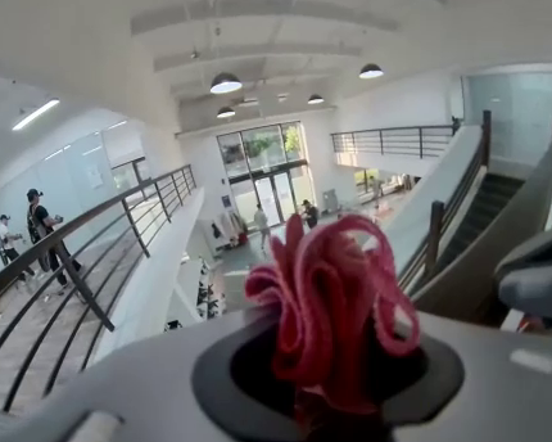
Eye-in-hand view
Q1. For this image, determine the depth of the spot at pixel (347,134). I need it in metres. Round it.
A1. 6.47 metres

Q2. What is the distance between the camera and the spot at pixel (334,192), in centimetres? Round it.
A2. 839 centimetres

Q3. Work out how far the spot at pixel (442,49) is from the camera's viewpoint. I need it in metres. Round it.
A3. 2.11 metres

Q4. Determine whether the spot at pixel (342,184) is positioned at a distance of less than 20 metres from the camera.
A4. Yep

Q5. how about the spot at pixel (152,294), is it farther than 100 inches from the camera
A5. Nope

